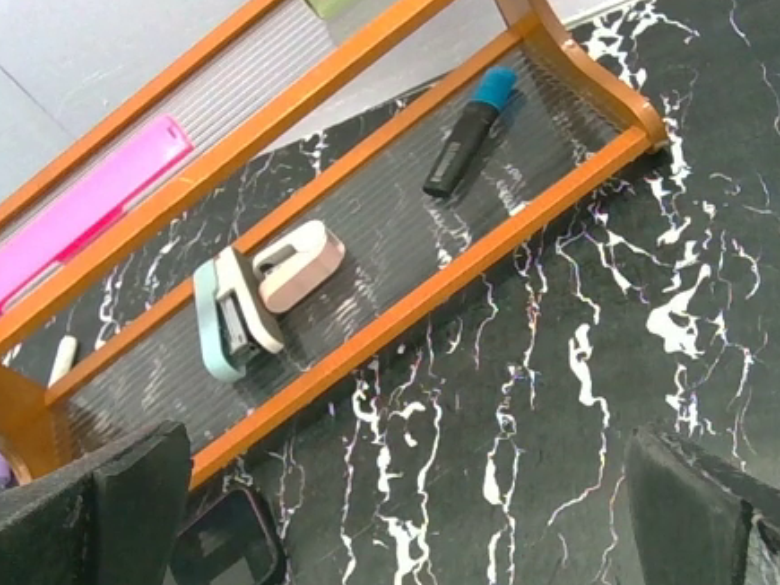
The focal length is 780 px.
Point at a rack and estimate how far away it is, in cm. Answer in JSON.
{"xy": [250, 79], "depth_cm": 45.2}
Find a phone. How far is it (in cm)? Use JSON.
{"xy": [223, 573], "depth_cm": 46.1}
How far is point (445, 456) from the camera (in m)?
0.444
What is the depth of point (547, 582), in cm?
37.9
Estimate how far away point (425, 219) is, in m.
0.553
